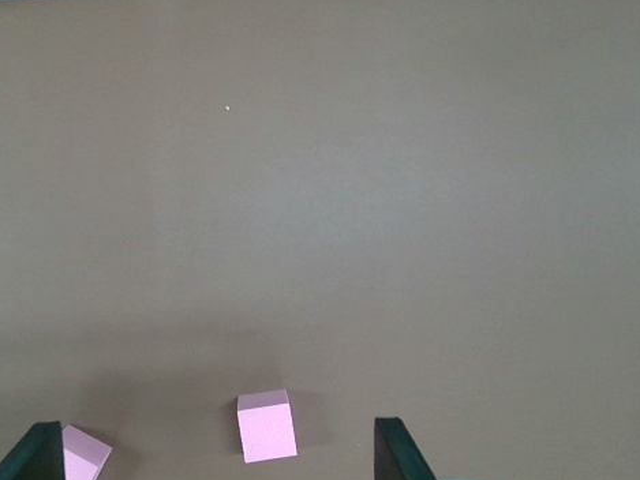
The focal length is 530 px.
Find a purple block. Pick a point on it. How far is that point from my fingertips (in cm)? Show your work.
Where the fingertips would meet: pixel (219, 428), depth ≈ 16.4 cm
Purple block: pixel (265, 412), depth ≈ 59.7 cm
Forward = object depth - fingertip depth = 59.7 - 16.4 = 43.3 cm
Right of the fingertips ≈ 2.3 cm
Down from the fingertips ≈ 14.0 cm
Straight-line distance = √(forward² + right² + down²) = √(43.3² + 2.3² + 14.0²) = 45.6 cm
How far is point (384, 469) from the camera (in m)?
0.139
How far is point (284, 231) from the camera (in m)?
0.664
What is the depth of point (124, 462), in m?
0.658
